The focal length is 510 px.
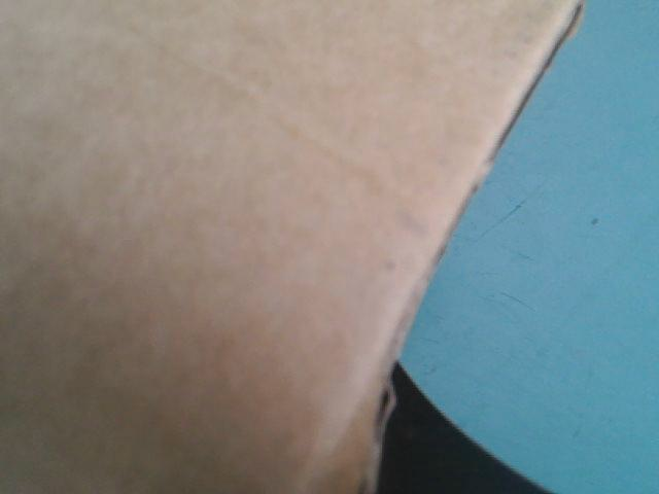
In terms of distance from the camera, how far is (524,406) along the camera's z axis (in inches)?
9.66

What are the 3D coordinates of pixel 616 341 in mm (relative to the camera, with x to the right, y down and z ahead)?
(136, 56, 242)

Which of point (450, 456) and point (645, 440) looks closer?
point (450, 456)

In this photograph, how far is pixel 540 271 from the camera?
9.66 inches

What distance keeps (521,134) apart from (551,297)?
0.261 ft

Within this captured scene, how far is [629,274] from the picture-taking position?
0.791 ft

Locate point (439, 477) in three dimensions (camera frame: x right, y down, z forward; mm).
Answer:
(14, 31, 63)

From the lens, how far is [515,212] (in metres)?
0.243

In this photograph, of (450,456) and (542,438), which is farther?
(542,438)

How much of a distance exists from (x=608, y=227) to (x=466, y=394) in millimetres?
103

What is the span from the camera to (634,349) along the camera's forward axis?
242mm

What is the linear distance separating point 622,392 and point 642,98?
0.139 meters

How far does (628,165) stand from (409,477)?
0.228m

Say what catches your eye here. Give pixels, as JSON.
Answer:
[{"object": "box", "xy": [207, 227]}]

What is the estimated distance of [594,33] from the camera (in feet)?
0.784

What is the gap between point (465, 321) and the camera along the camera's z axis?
247 millimetres

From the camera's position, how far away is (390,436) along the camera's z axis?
7.3cm
